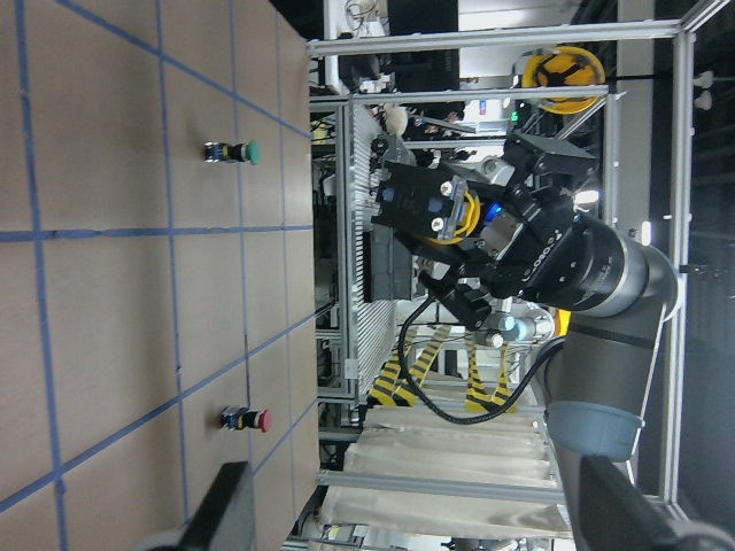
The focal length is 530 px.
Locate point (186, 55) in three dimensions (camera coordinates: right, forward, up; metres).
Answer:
(-0.237, 0.687, 0.287)

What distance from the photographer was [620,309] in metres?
0.418

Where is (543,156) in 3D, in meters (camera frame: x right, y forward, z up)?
(0.111, 0.341, 0.077)

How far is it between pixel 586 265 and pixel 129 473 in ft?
1.716

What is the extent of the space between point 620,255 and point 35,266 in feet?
1.580

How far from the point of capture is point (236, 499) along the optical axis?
0.420 ft

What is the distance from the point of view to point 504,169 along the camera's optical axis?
35.0 centimetres

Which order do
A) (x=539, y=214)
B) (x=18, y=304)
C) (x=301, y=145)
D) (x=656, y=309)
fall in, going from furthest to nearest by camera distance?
1. (x=301, y=145)
2. (x=18, y=304)
3. (x=656, y=309)
4. (x=539, y=214)

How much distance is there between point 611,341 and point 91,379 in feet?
1.597

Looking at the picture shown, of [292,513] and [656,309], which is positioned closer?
[656,309]

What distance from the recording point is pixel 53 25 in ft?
1.559

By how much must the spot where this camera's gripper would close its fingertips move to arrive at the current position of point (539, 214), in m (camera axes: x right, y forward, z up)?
(0.100, 0.196, 0.100)

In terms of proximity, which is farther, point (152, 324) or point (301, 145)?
point (301, 145)

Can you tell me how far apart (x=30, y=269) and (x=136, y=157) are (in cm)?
18.5

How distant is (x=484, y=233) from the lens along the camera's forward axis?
366 mm

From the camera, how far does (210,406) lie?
0.755 metres

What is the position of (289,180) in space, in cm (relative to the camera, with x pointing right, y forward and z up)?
(-15.5, 102.7, 18.7)

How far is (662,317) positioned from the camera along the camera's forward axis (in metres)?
0.420

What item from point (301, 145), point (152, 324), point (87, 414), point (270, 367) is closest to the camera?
point (87, 414)

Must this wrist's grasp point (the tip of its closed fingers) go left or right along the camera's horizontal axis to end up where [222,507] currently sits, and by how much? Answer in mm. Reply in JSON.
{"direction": "left", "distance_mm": 46}

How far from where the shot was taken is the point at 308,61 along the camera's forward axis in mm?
1076

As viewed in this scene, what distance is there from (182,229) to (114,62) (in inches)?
8.14

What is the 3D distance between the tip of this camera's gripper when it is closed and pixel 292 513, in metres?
1.037

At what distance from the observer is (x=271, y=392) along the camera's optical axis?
3.213 feet

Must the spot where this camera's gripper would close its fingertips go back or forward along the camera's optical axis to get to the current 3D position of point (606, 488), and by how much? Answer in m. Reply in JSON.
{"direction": "back", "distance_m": 0.034}

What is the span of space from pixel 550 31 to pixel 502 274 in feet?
3.140

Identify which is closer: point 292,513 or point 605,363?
point 605,363
